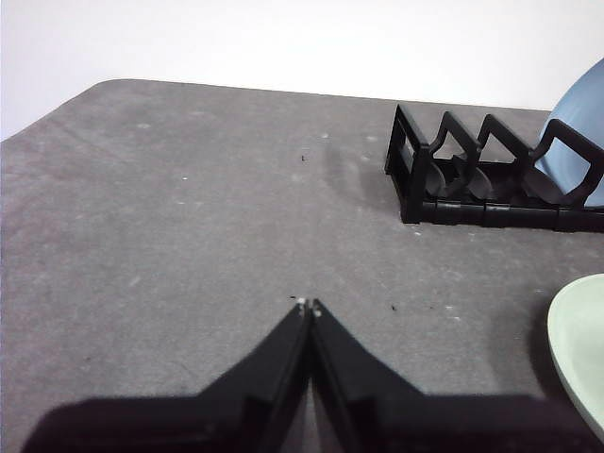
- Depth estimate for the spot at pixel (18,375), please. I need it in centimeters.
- 23.8 cm.
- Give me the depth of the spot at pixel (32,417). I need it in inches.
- 8.6 in.
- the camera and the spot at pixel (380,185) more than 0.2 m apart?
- Yes.
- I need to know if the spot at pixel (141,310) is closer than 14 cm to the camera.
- No.
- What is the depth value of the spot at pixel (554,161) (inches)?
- 19.2 in.
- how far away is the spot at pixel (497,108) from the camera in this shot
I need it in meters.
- 0.754 m.
